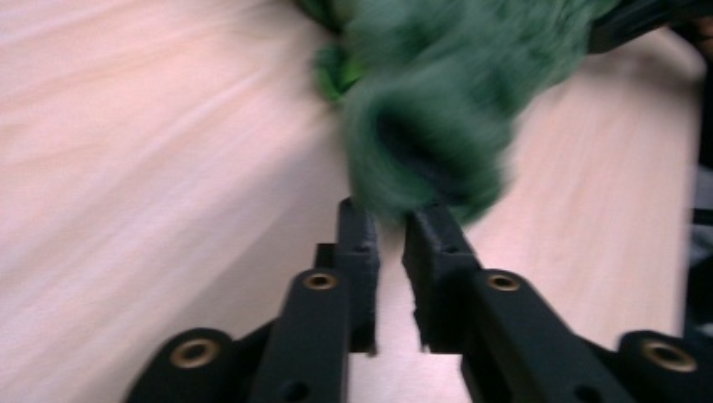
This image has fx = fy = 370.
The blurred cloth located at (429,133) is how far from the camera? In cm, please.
10.2 cm
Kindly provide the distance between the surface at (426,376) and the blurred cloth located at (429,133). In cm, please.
8.4 cm
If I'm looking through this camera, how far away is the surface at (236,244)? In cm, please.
12.6 cm
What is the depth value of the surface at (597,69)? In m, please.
0.264 m
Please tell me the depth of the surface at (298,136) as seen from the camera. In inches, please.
6.1 in
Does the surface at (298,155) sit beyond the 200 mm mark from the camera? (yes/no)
No
